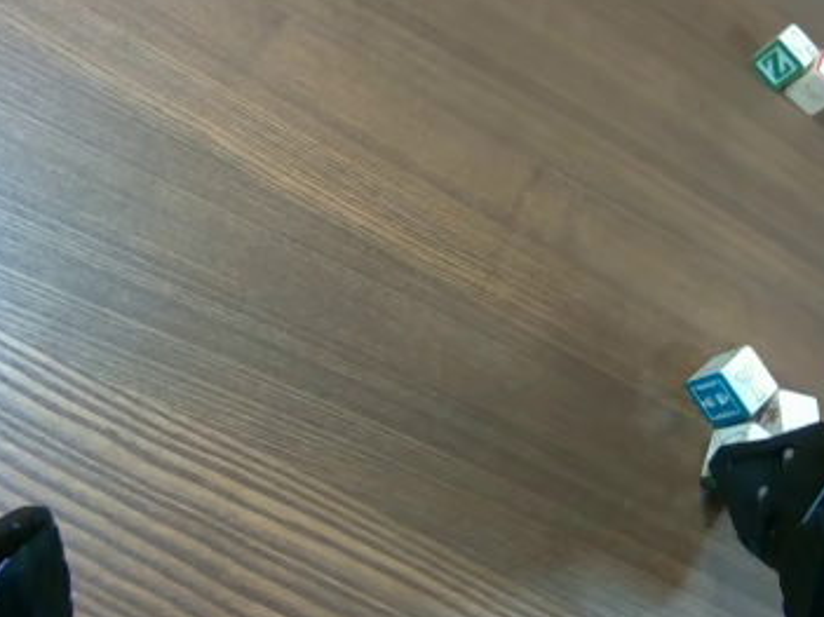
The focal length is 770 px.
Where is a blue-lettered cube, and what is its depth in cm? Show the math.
Position in the image: (731, 385)
Edge pixels: (701, 407), (764, 367)
Size in the image = sqrt((764 - 701)^2 + (407 - 367)^2) = 75 px
Physical size ≈ 4.0 cm
Distance from the camera = focal length * physical size / size in the image = 770 * 4.0 / 75 = 41.1 cm
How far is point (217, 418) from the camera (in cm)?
31.9
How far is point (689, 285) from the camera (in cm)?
45.8
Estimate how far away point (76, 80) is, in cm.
34.9
